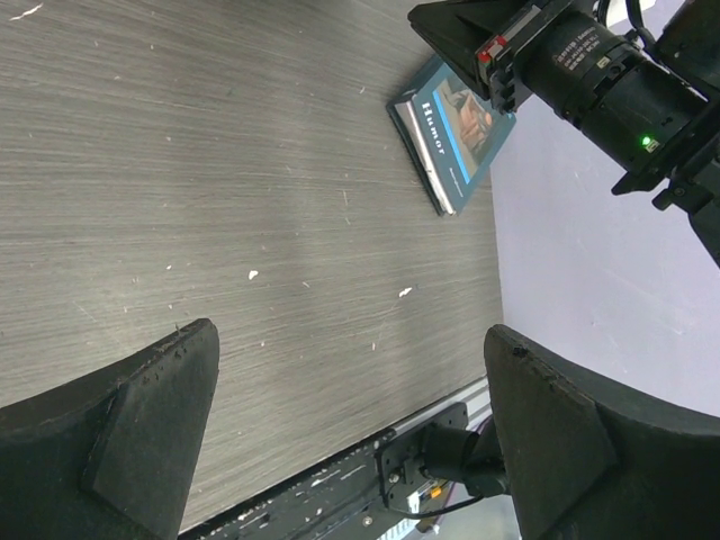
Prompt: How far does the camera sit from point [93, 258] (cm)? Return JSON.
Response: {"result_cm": 33.0}

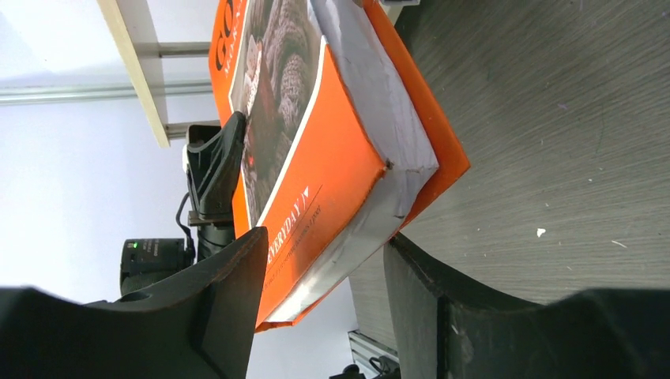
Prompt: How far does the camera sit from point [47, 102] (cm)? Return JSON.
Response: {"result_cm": 80.4}

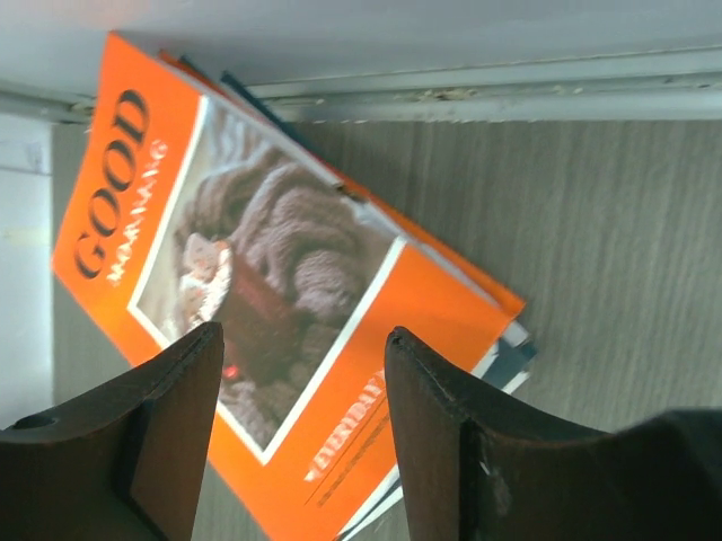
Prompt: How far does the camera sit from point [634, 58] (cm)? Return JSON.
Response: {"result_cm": 21.8}

